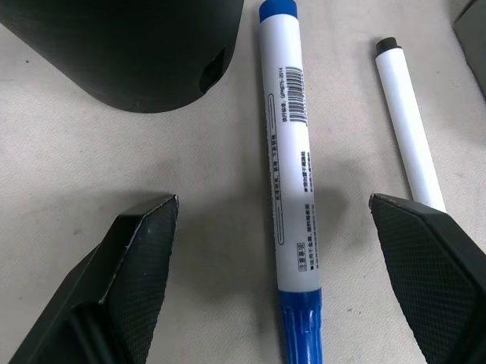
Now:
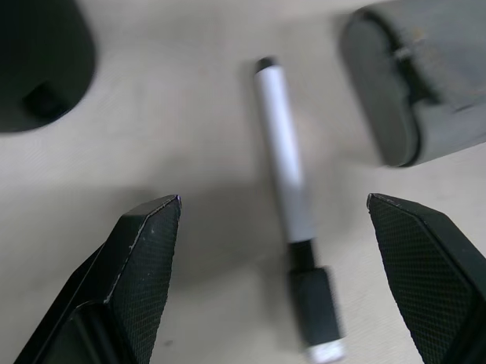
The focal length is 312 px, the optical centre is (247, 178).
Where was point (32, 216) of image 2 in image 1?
hidden
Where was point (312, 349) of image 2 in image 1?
hidden
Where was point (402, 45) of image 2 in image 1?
out of view
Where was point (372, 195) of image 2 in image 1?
on the gripper
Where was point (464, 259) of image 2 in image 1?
on the gripper
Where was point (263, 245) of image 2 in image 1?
hidden
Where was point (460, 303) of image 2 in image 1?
on the gripper
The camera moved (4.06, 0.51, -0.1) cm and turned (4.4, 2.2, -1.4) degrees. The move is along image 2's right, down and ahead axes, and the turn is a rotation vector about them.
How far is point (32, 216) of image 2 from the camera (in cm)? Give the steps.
In image 1: hidden, so can't triangulate
Depth ~ 10.2 cm
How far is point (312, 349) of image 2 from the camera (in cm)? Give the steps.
In image 1: hidden, so can't triangulate
Depth ~ 10.0 cm
